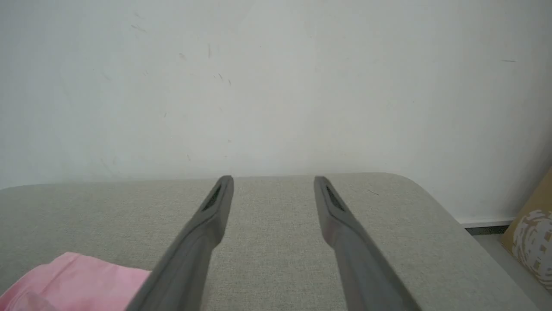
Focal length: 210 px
depth at the spot at x=381, y=110 (m): 0.524
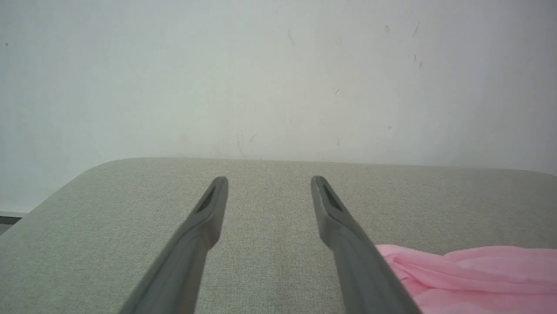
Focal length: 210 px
depth at the spot at x=430, y=228 (m): 0.268
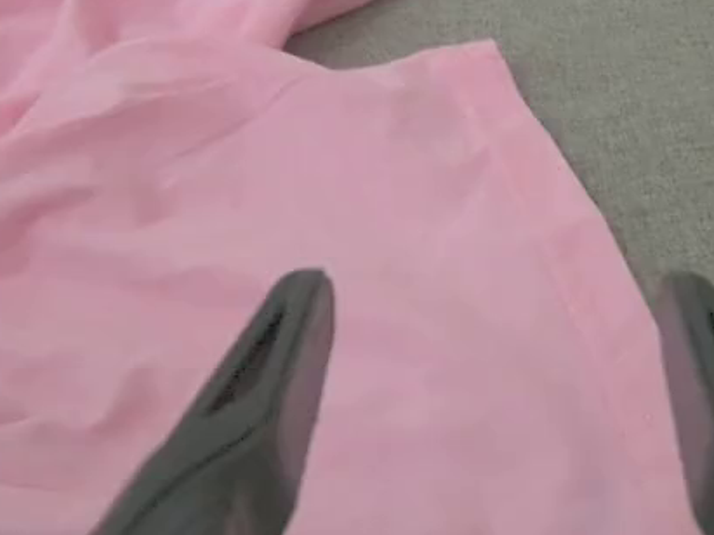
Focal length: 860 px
depth at the spot at x=278, y=183 (m): 0.252
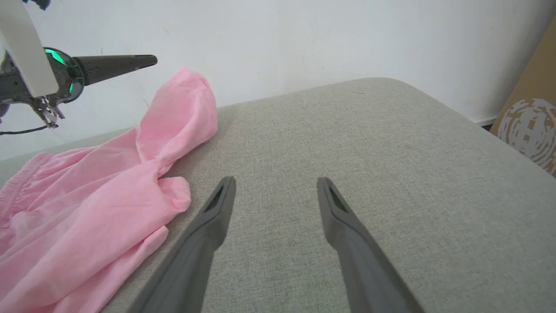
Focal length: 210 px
depth at the spot at x=214, y=77 (m): 0.505
